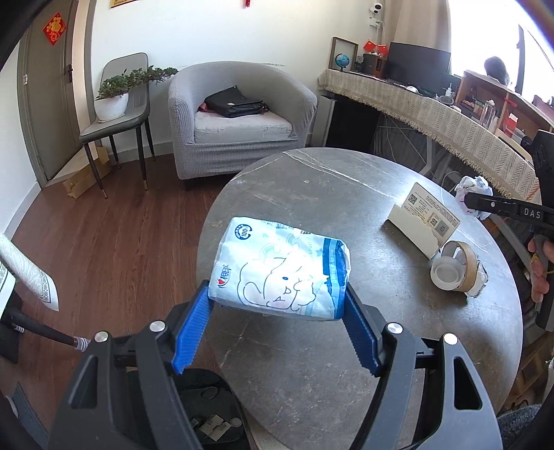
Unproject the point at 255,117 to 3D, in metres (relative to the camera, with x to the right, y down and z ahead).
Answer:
(-0.103, -0.582, 0.997)

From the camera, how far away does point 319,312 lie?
9.7 cm

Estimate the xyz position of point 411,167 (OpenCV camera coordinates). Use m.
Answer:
(0.988, -0.447, 1.268)

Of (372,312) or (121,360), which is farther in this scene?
(372,312)

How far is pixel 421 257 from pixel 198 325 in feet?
0.734

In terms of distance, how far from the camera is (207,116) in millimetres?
972

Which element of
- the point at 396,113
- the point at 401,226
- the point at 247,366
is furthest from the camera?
the point at 396,113

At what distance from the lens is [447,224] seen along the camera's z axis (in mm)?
179

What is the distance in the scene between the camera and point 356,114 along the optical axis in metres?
1.336

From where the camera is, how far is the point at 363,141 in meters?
1.523

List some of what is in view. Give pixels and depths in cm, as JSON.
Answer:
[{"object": "tissue pack", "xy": [280, 270], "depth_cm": 10.8}]

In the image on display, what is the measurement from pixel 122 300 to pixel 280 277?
30.86 inches

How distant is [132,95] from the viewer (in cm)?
89.3

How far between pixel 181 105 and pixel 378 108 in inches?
40.09

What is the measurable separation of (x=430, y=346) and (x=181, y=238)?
910 millimetres

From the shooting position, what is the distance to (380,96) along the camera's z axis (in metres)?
0.914

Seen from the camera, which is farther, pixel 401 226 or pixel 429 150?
pixel 429 150

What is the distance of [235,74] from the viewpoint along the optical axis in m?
1.077
